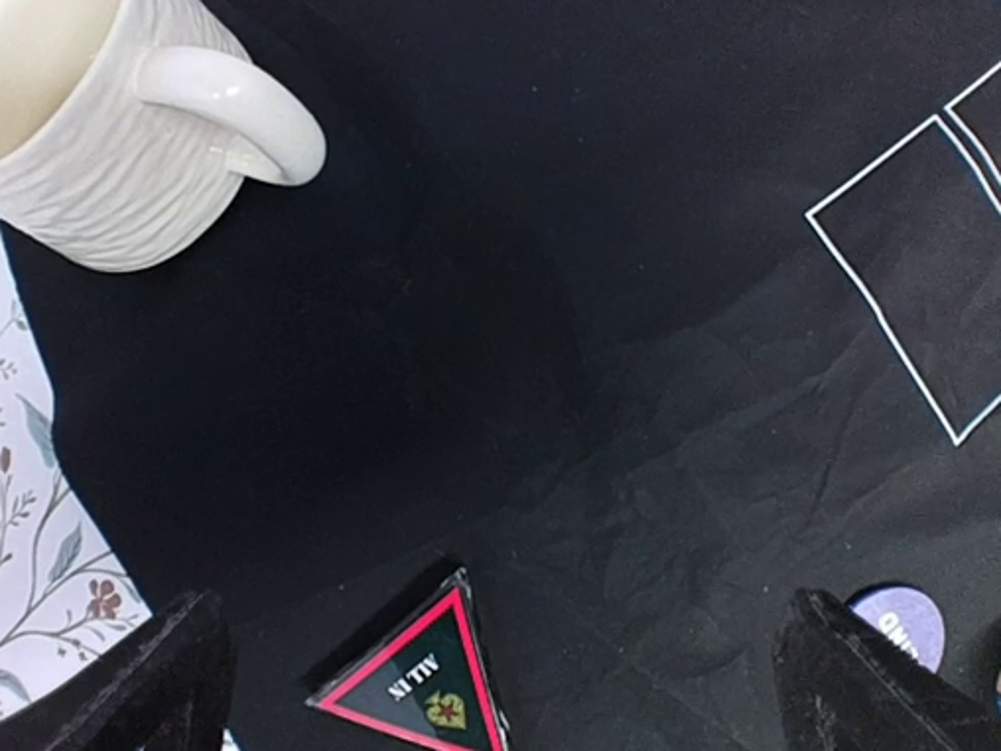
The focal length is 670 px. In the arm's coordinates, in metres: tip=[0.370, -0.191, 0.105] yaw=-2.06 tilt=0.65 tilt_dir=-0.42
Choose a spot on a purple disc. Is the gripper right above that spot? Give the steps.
Purple disc: pixel (905, 615)
Spot straight below the gripper: (523, 540)
Gap right in the picture ≈ 0.125 m
Gap up in the picture ≈ -0.035 m
Picture right, in the arm's axes = (cos(yaw), sin(yaw)) = (cos(-2.06), sin(-2.06)) = (-0.470, -0.883)
Picture up, in the arm's axes = (-sin(yaw), cos(yaw)) = (0.883, -0.470)
Move = gap right · picture right + gap up · picture up = 0.125 · (-0.470, -0.883) + (-0.035) · (0.883, -0.470) = (-0.090, -0.094) m
Goal = tip + move = (0.370, -0.191) + (-0.090, -0.094) = (0.280, -0.285) m
Distance to move = √((-0.090)² + (-0.094)²) = 0.130 m
Lined up (within 0.02 m)? 0.130 ≥ 0.02, so no
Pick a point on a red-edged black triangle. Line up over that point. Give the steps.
Red-edged black triangle: pixel (418, 688)
Spot straight below the gripper: (523, 540)
Gap right in the picture ≈ -0.032 m
Gap up in the picture ≈ -0.046 m
Picture right, in the arm's axes = (cos(yaw), sin(yaw)) = (cos(-2.06), sin(-2.06)) = (-0.470, -0.883)
Picture up, in the arm's axes = (-sin(yaw), cos(yaw)) = (0.883, -0.470)
Move = gap right · picture right + gap up · picture up = -0.032 · (-0.470, -0.883) + (-0.046) · (0.883, -0.470) = (-0.026, 0.050) m
Goal = tip + move = (0.370, -0.191) + (-0.026, 0.050) = (0.344, -0.141) m
Distance to move = √((-0.026)² + 0.050²) = 0.056 m
Lined up before the move (within 0.02 m)? 0.056 ≥ 0.02, so no
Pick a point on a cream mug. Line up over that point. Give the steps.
Cream mug: pixel (89, 107)
Spot straight below the gripper: (523, 540)
Gap right in the picture ≈ -0.104 m
Gap up in the picture ≈ 0.108 m
Picture right, in the arm's axes = (cos(yaw), sin(yaw)) = (cos(-2.06), sin(-2.06)) = (-0.470, -0.883)
Picture up, in the arm's axes = (-sin(yaw), cos(yaw)) = (0.883, -0.470)
Move = gap right · picture right + gap up · picture up = -0.104 · (-0.470, -0.883) + 0.108 · (0.883, -0.470) = (0.144, 0.041) m
Goal = tip + move = (0.370, -0.191) + (0.144, 0.041) = (0.514, -0.150) m
Distance to move = √(0.144² + 0.041²) = 0.150 m
Lined up before the move (within 0.02 m)? 0.150 ≥ 0.02, so no
